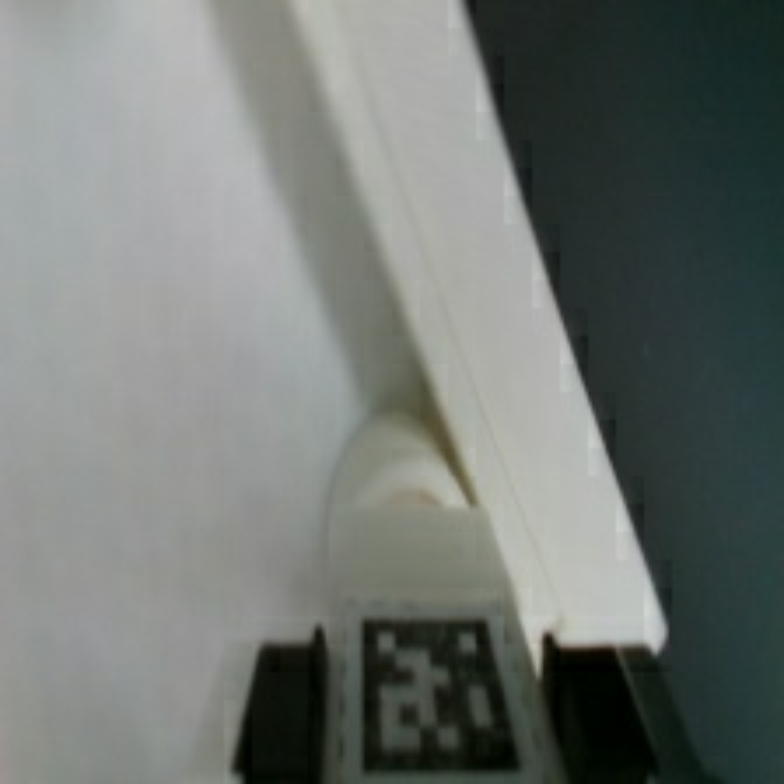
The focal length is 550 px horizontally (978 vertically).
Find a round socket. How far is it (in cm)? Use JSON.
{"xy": [407, 474], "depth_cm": 12.9}
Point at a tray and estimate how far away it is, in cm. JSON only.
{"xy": [141, 386], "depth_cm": 13.0}
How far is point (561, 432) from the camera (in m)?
0.124
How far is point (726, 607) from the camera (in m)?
0.172
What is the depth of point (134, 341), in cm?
12.9
